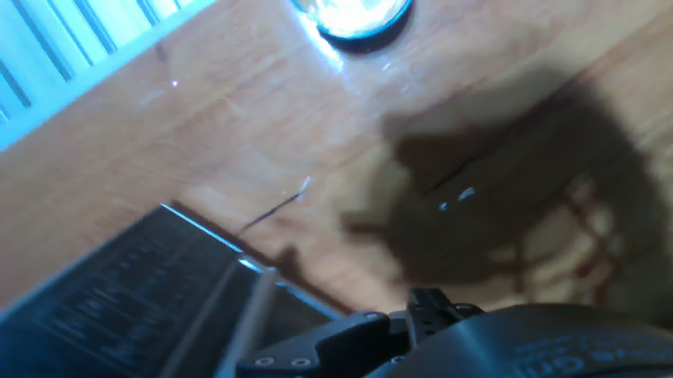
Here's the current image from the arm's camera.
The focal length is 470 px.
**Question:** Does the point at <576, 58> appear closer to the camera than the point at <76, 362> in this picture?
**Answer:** No

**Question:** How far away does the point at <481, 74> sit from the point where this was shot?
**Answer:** 0.38 m

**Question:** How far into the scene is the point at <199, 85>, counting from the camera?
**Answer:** 0.40 m

